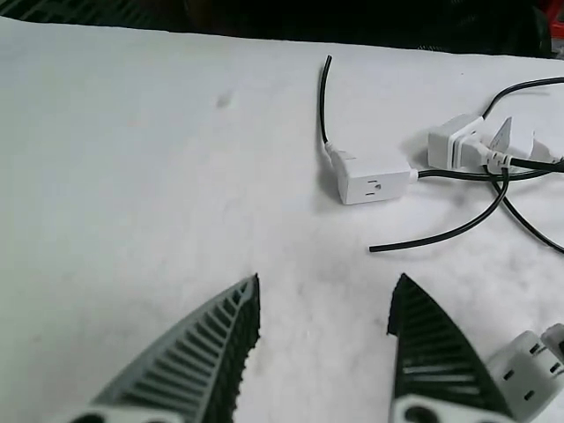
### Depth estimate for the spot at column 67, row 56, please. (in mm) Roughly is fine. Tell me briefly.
Around 359 mm.

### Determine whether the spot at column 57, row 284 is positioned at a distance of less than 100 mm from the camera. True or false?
False.

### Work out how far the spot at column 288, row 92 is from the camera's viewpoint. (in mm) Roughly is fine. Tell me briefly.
The spot at column 288, row 92 sits about 321 mm away.

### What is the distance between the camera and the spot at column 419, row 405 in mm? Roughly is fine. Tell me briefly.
Somewhere near 74 mm.

